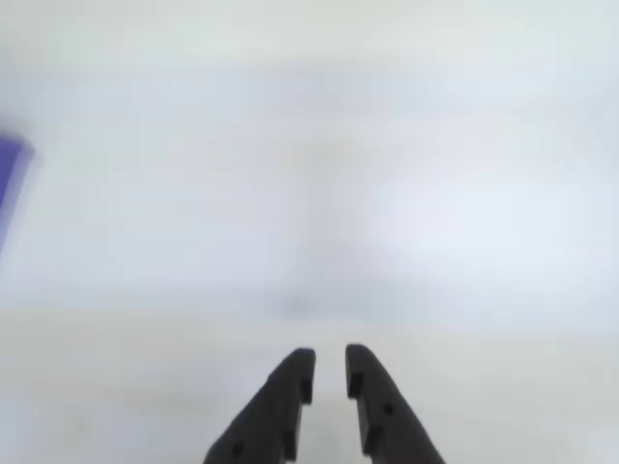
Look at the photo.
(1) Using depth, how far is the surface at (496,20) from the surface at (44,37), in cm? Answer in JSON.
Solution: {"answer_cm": 22.3}
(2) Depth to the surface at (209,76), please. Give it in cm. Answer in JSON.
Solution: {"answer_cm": 16.2}
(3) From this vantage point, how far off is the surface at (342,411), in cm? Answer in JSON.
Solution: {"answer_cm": 14.1}
